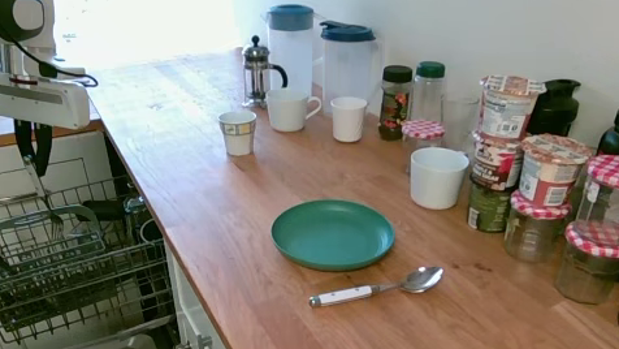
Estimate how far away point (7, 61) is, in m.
0.81
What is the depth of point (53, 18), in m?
0.83
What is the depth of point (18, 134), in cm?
88.8
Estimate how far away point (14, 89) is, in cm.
85.5
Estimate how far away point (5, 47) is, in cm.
80.2
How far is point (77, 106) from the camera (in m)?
0.84
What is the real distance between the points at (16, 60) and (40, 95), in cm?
6.4
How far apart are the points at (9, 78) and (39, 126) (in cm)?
8.7
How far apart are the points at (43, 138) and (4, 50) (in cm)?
15.0
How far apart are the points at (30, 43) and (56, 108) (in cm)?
10.4
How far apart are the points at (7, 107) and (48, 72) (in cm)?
12.0
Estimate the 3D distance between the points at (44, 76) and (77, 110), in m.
0.07
